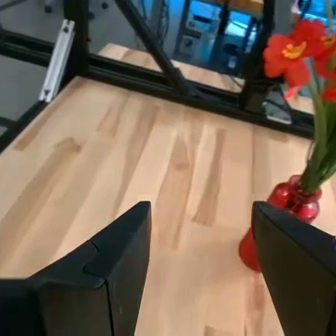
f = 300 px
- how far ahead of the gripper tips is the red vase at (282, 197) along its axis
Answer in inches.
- approx. 7.3 inches
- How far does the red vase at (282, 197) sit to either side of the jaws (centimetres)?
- right: 9.6 centimetres
